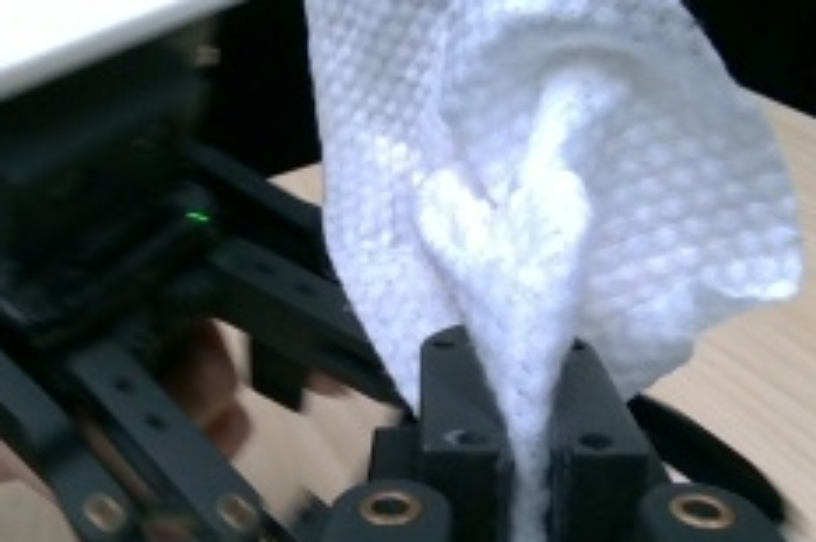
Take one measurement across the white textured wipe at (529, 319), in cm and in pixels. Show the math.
Real size ≈ 6.3 cm
Edge pixels: (382, 356), (800, 253)
Apparent size = sqrt((800 - 382)^2 + (356 - 253)^2) = 431 px
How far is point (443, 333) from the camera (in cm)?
10.6
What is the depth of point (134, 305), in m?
0.16
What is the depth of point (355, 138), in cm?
13.1
